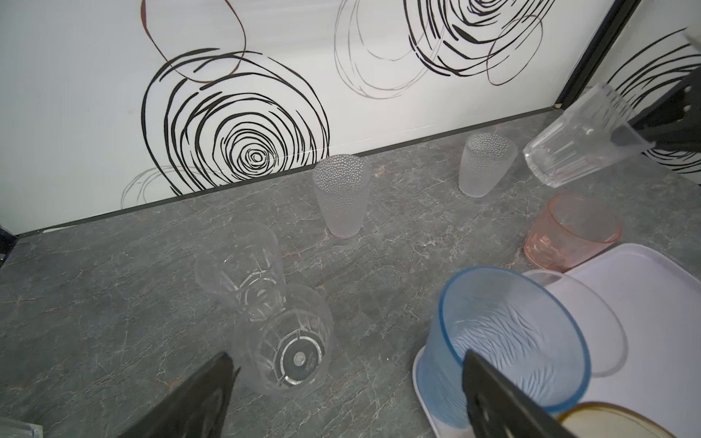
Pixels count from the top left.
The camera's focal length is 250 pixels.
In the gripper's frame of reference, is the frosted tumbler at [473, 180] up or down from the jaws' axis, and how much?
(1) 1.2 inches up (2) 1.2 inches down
2
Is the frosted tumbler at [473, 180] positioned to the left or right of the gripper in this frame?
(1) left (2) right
2
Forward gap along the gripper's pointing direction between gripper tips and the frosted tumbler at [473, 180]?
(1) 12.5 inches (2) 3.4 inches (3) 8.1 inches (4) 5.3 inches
1
